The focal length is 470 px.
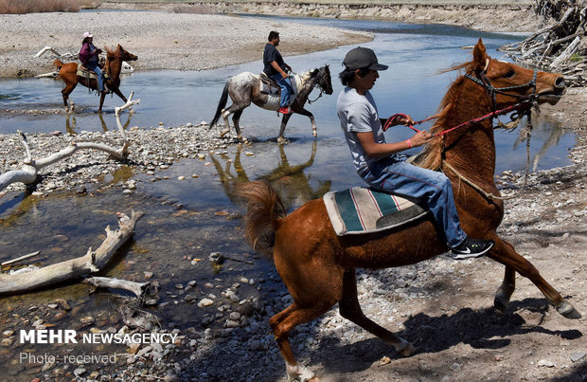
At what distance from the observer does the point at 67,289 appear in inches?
258

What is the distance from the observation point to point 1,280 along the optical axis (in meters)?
6.30

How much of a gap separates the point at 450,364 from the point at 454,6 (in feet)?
230

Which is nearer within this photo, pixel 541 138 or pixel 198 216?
pixel 198 216

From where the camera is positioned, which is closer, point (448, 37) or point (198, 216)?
point (198, 216)

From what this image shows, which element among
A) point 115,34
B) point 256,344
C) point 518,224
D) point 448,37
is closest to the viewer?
point 256,344

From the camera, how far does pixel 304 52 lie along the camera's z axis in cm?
3534

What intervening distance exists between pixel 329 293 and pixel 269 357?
1.32 m

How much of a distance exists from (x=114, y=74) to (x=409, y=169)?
16290 millimetres

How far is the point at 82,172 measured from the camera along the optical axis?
11.2 metres

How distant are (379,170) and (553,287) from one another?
7.89 ft

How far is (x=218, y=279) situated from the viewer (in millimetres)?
6832

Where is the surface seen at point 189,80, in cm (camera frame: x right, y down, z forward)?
(-547, -584, 2503)

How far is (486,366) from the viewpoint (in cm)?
430

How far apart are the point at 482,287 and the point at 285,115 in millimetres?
9435

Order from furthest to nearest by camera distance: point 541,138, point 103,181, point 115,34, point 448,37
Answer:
point 448,37
point 115,34
point 541,138
point 103,181

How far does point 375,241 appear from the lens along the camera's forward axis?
14.0ft

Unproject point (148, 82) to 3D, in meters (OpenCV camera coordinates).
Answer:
(-7.47, -5.55, 24.41)

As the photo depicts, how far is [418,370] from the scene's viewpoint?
4469 millimetres

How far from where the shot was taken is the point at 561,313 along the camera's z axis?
4512mm

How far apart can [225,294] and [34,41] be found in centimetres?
3416

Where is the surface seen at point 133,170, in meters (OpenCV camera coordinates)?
(-3.91, -0.51, 11.63)

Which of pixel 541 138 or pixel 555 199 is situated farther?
pixel 541 138
